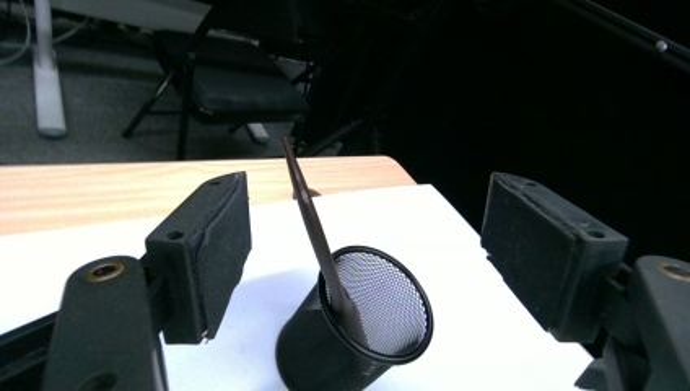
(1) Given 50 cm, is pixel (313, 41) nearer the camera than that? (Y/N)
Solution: N
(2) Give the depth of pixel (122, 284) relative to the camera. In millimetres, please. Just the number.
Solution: 63
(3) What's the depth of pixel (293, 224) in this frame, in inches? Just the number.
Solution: 15.8
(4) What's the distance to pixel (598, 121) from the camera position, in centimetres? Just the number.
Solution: 95.0
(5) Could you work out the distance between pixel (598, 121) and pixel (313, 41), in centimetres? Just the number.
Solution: 85.0
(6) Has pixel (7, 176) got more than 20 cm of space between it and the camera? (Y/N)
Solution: Y
